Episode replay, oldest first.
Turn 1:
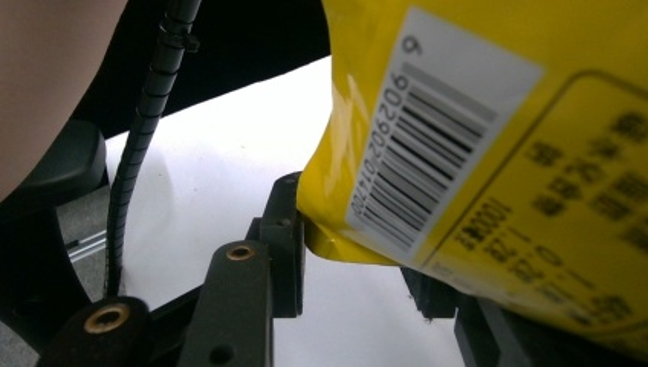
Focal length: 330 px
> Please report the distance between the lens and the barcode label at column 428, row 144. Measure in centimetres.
4.7 cm
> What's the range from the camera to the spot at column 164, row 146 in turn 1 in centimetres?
33.3 cm
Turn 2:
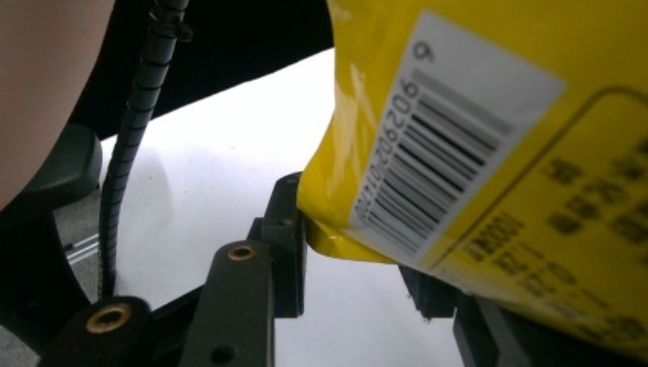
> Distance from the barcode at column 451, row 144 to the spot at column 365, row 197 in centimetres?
2.3 cm
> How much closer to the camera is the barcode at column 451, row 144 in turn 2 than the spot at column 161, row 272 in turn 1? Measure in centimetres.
18.9 cm
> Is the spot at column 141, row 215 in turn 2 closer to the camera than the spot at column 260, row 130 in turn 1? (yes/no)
yes
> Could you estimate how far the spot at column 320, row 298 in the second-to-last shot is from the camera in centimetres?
20.6 cm
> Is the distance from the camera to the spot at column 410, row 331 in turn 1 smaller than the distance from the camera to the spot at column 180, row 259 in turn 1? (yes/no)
yes
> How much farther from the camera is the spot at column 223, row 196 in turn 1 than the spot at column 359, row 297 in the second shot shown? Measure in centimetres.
7.2 cm
